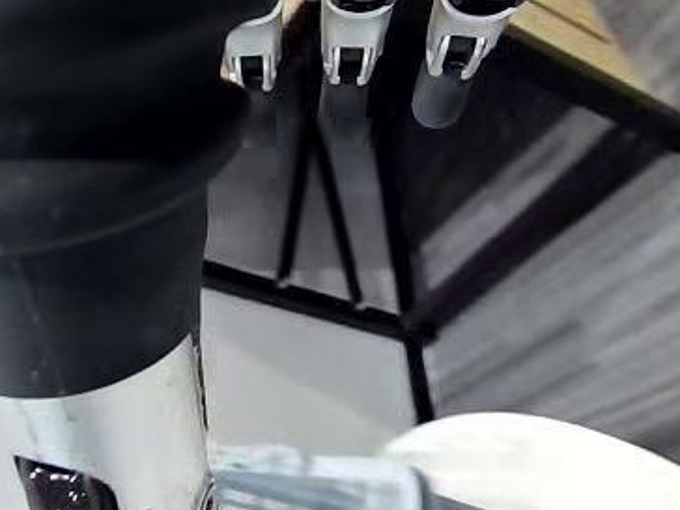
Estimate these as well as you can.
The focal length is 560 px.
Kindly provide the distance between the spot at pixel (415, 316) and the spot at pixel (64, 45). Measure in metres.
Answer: Looks like 1.226m.
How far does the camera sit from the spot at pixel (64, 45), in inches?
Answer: Around 1.8in.
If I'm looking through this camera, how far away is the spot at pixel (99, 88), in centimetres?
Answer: It's about 5.0cm away.
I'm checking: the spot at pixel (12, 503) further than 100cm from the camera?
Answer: No
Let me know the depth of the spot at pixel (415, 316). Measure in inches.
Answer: About 49.2in from the camera.
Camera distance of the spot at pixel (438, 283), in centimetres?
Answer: Around 123.2cm.
